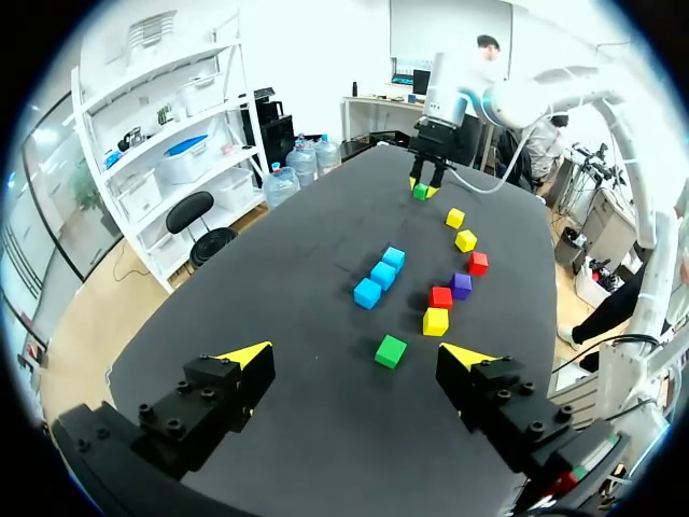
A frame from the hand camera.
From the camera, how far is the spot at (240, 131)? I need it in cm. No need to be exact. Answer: approximately 159 centimetres
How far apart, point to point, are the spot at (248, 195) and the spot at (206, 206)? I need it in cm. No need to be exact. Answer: approximately 62 centimetres
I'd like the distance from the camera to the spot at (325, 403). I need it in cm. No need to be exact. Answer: approximately 25 centimetres
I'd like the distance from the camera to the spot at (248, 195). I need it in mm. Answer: approximately 1579 millimetres
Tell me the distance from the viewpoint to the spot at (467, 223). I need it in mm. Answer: approximately 485 millimetres
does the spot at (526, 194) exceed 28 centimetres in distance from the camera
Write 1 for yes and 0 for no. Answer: 1
